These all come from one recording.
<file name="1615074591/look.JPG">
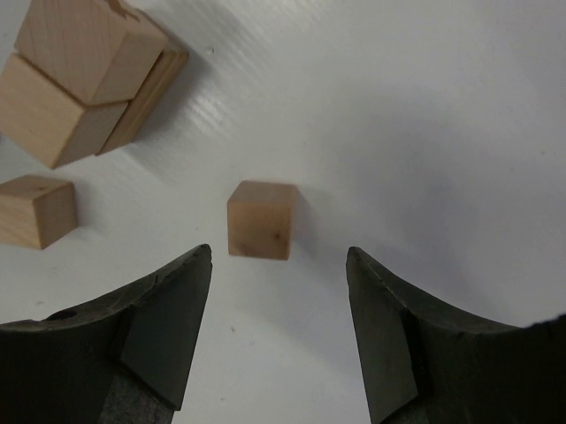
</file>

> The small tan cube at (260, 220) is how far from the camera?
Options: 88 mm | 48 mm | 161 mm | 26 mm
161 mm
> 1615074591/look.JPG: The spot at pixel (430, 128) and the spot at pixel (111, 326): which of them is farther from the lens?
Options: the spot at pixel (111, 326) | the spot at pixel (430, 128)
the spot at pixel (430, 128)
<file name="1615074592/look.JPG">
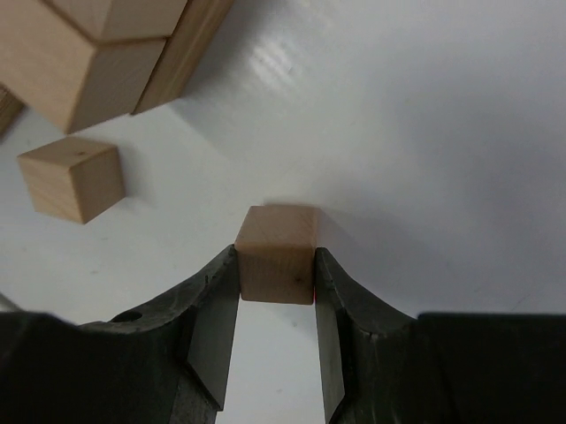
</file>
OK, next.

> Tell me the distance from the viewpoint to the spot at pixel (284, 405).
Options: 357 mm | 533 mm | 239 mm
239 mm
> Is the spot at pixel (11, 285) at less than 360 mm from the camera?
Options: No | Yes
Yes
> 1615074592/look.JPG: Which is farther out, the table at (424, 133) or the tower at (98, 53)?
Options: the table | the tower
the table
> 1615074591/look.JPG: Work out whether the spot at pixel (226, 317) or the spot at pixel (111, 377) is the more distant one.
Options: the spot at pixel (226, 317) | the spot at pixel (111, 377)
the spot at pixel (226, 317)
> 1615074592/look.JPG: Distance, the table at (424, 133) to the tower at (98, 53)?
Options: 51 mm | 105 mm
105 mm
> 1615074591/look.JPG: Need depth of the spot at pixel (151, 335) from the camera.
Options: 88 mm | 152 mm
88 mm
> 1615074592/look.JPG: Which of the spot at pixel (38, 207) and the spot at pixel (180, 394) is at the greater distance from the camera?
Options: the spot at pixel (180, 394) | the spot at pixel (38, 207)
the spot at pixel (38, 207)
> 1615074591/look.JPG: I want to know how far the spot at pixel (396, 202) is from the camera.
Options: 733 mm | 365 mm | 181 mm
181 mm
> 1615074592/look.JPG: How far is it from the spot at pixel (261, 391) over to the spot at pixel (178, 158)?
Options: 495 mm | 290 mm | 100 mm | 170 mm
170 mm
